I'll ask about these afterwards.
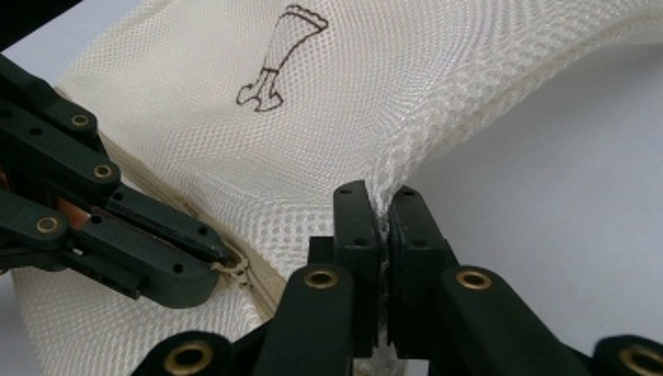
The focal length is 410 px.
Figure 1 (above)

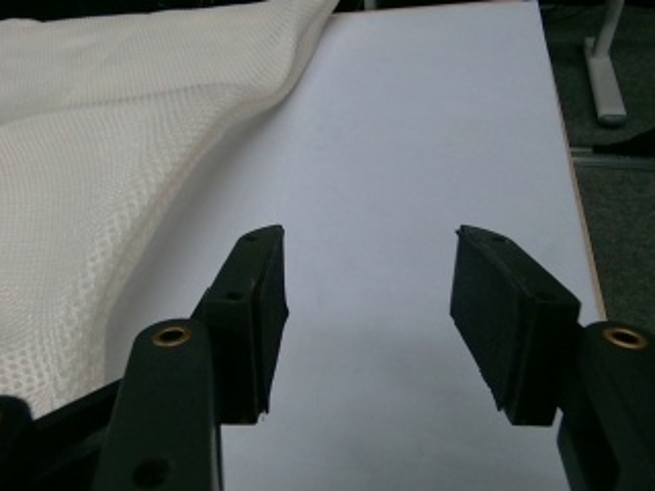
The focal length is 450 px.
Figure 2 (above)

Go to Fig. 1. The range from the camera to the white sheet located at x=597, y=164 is 17.1 centimetres.
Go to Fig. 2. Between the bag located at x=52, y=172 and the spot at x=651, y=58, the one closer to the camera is the bag located at x=52, y=172.
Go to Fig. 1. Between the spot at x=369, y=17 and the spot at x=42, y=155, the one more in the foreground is the spot at x=42, y=155.
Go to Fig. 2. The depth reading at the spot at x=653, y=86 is 124.2 centimetres.
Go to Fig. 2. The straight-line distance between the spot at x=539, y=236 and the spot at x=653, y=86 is 142.1 centimetres.
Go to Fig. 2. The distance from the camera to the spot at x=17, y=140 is 26.5 centimetres.
